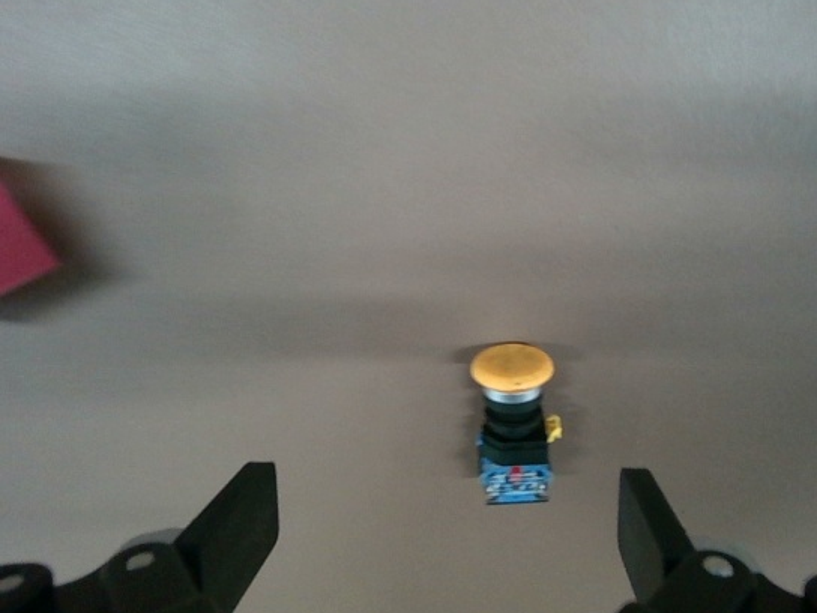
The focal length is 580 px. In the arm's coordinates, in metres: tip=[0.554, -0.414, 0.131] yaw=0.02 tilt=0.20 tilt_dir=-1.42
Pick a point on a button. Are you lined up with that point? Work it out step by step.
Button: at (511, 425)
Where the gripper would land: (457, 327)
Offset right in the picture ≈ 0.026 m
Offset up in the picture ≈ -0.042 m
Picture right, in the arm's axes = (cos(yaw), sin(yaw)) = (cos(0.02), sin(0.02)) = (1.000, 0.020)
Picture up, in the arm's axes = (-sin(yaw), cos(yaw)) = (-0.020, 1.000)
Move = offset right × picture right + offset up × picture up = 0.026 × (1.000, 0.020) + (-0.042) × (-0.020, 1.000) = (0.027, -0.041) m
Target = tip + move = (0.554, -0.414) + (0.027, -0.041) = (0.581, -0.455) m
Length of the move = √(0.027² + (-0.041)²) = 0.049 m
Lined up (within 0.02 m)? 0.049 ≥ 0.02, so no
